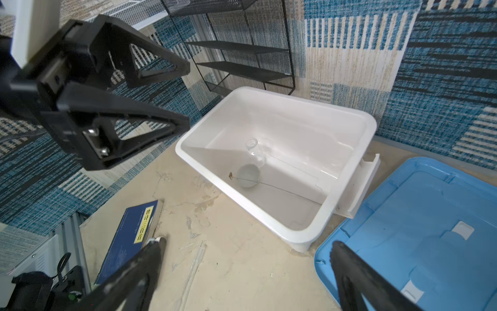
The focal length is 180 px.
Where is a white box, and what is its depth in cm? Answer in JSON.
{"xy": [371, 126], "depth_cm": 27.1}
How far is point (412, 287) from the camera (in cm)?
27.0
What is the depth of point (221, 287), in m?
0.350
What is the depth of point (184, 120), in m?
0.149
